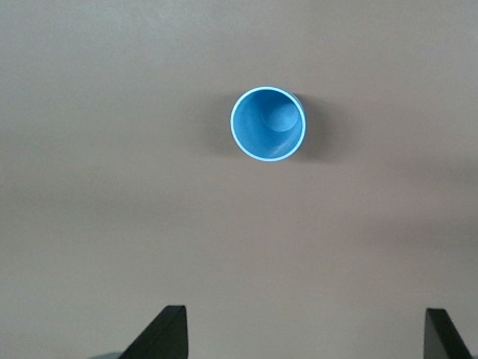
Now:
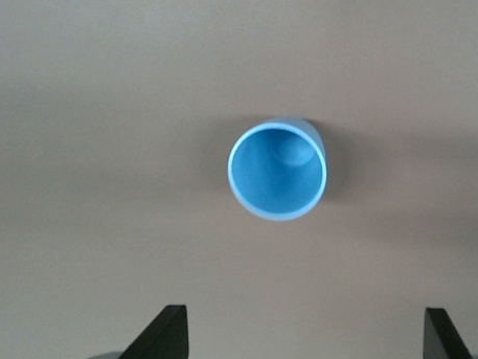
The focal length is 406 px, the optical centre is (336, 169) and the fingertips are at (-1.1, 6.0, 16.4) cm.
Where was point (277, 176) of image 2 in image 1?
[268, 137]
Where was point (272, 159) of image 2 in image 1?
[263, 125]
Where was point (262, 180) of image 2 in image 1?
[256, 137]
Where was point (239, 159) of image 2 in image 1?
[238, 114]
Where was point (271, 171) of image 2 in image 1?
[263, 132]
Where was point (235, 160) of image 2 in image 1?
[236, 115]
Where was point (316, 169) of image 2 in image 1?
[300, 127]
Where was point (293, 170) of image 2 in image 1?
[281, 133]
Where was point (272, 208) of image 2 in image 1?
[266, 156]
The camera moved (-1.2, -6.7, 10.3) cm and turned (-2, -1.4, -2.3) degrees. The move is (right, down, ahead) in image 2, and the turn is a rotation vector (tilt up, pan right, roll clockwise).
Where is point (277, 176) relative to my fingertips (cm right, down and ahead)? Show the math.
Same point in image 1: (268, 137)
Lens distortion: small
With the camera's turn undone = (268, 137) rotated by (2, 1.4, 2.3) degrees = (280, 120)
Disparity in y = 120 - 176 = -56 px
Pixels from centre = 120 - 169 = -49 px
Depth = (focal length * move down - pixels from centre * move ahead) / disparity = (406 * (-6.7) - (-49) * 10.3) / (-56) = (-2720.2 - (-504.7)) / (-56) = -2215.5 / (-56) = 39.6 cm
Right of the camera = (x - centre x) * depth / focal length = (277 - 336) * 39.6 / 406 = -5.8 cm
Down from the camera = (y - centre y) * depth / focal length = (176 - 169) * 39.6 / 406 = 0.7 cm
From the fingertips = (right, down, depth) - fingertips = (-5.8, 0.7, 39.6) - (-1.1, 6.0, 16.4) = (-4.7, -5.3, 23.2) cm
Is that point where the fingertips would close? no
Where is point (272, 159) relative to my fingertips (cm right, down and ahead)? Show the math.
Same point in image 1: (263, 125)
Lens distortion: small
With the camera's turn undone = (263, 125) rotated by (2, 1.4, 2.3) degrees = (275, 108)
Disparity in y = 108 - 159 = -51 px
Pixels from centre = 108 - 169 = -61 px
Depth = (focal length * move down - pixels from centre * move ahead) / disparity = (406 * (-6.7) - (-61) * 10.3) / (-51) = (-2720.2 - (-628.3)) / (-51) = -2091.9 / (-51) = 41.0 cm
Right of the camera = (x - centre x) * depth / focal length = (272 - 336) * 41.0 / 406 = -6.5 cm
Down from the camera = (y - centre y) * depth / focal length = (159 - 169) * 41.0 / 406 = -1.0 cm
From the fingertips = (right, down, depth) - fingertips = (-6.5, -1.0, 41.0) - (-1.1, 6.0, 16.4) = (-5.4, -7.0, 24.6) cm
Is that point where the fingertips would close? no
